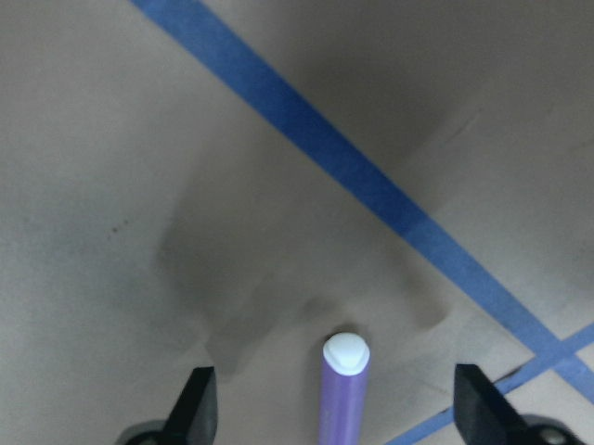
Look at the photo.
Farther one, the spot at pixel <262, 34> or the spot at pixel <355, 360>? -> The spot at pixel <355, 360>, I'd say.
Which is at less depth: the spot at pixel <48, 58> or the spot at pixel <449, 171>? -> The spot at pixel <48, 58>, by the look of it.
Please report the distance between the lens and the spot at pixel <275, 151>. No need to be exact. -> Somewhere near 109 mm.
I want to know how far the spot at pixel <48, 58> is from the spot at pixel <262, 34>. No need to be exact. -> Around 47 mm.
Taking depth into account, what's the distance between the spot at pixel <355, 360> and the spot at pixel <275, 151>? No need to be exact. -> Roughly 73 mm.
